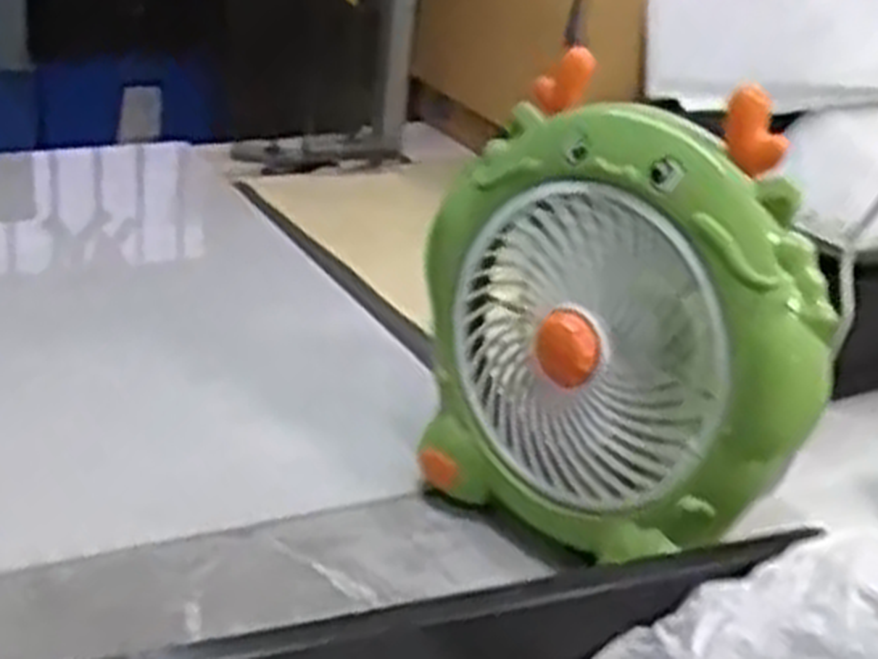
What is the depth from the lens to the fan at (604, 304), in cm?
66.3
